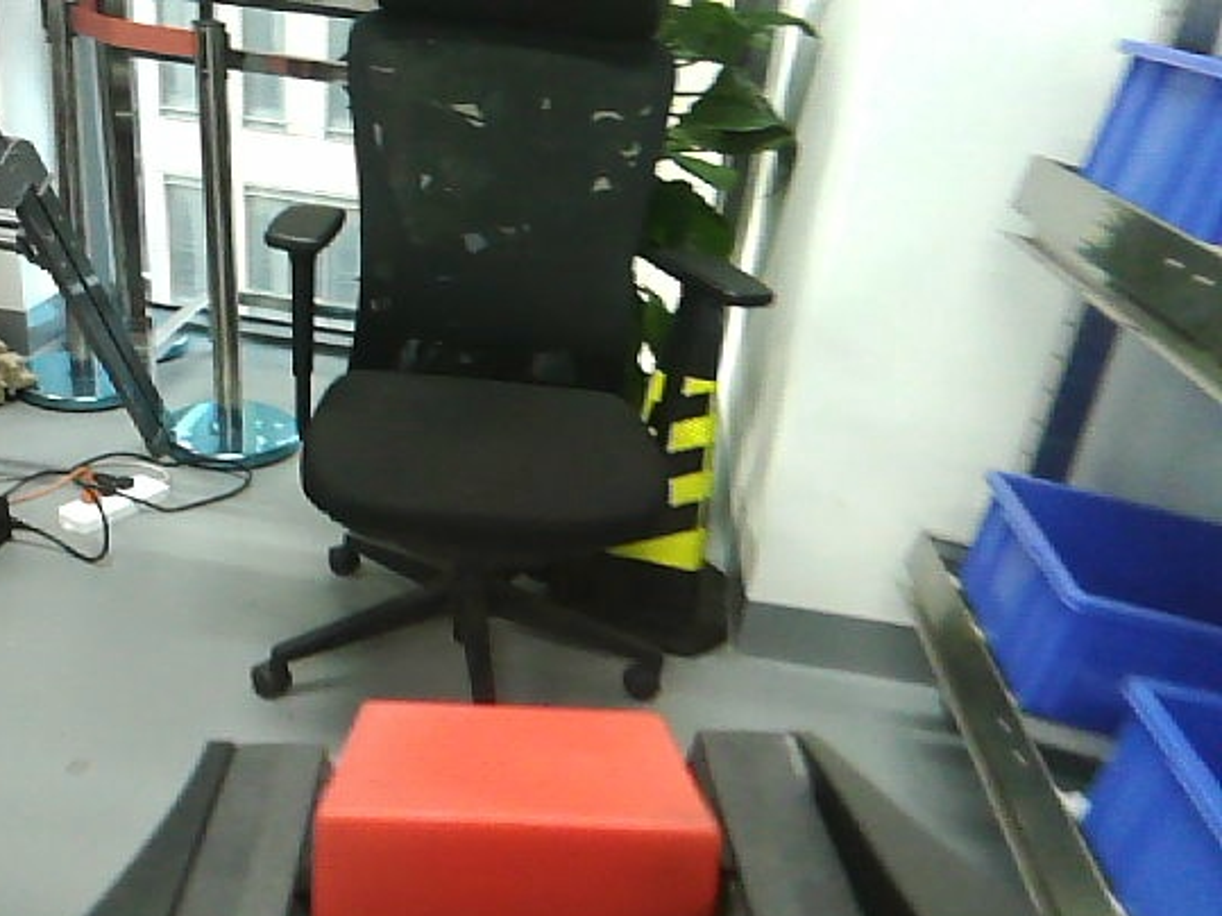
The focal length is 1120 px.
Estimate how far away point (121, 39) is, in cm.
214.7
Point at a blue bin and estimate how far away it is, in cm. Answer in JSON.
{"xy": [1155, 817], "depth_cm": 100.9}
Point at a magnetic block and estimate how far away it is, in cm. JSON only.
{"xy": [513, 896], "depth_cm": 8.9}
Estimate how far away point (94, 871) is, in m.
1.371
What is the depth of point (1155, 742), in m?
1.013
